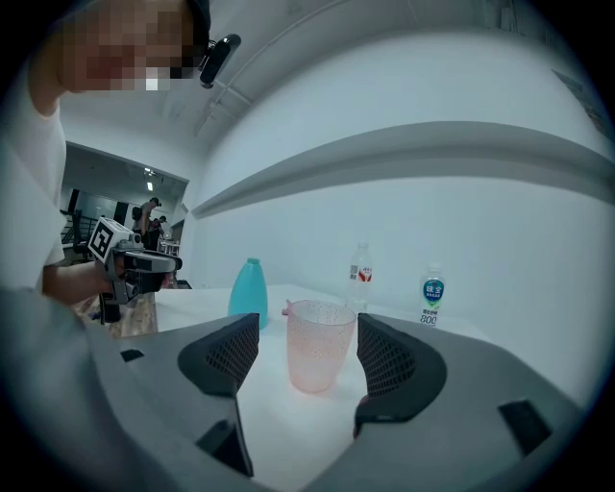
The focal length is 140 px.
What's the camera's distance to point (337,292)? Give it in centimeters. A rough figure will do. 67
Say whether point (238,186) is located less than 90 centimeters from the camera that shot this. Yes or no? No.
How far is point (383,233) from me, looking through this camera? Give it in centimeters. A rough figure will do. 59
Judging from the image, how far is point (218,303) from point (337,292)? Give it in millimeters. 517
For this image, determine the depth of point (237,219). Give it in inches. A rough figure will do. 56
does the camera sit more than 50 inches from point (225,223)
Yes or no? Yes.
